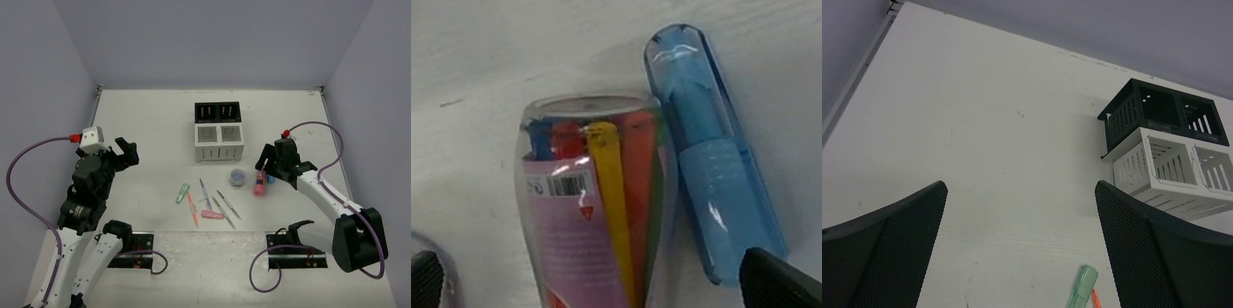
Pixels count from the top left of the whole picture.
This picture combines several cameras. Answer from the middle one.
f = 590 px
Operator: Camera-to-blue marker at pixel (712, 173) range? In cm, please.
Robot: 18.3 cm
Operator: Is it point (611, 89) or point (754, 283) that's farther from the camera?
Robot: Point (611, 89)
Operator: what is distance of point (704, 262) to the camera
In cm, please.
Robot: 18.9 cm
